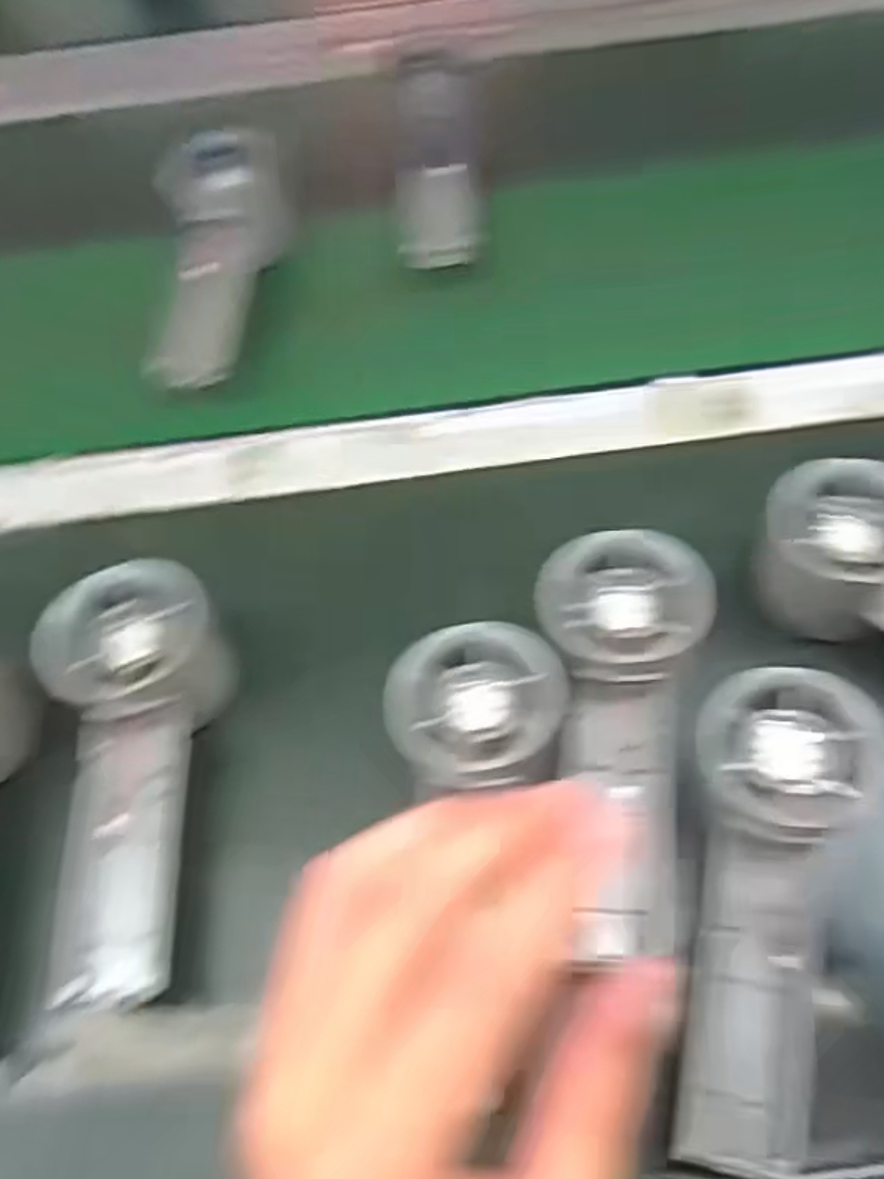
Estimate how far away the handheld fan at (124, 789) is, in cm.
35.5
